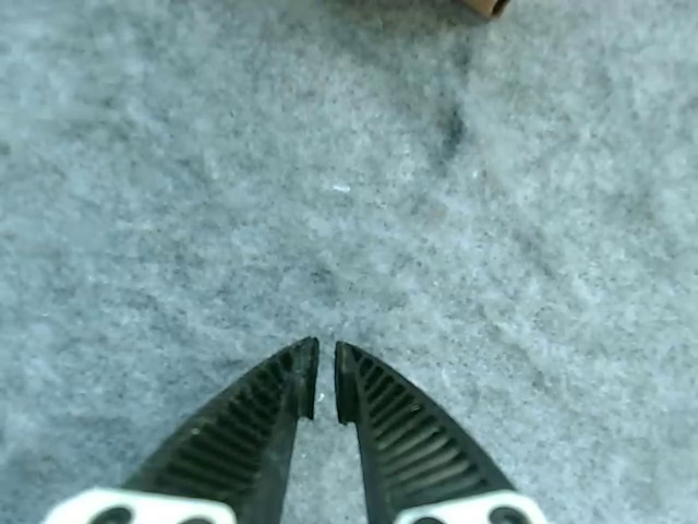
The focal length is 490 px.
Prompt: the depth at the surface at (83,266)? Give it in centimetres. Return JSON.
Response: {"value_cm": 12.5}

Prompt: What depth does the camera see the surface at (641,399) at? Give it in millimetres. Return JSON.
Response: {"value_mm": 144}

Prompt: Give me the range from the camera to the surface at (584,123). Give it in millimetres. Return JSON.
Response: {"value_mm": 149}

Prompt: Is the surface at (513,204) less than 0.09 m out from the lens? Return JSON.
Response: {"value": false}

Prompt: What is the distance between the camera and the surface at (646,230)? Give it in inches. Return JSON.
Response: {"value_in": 5.9}

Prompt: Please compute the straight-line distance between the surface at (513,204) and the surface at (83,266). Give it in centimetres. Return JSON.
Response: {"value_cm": 11.7}

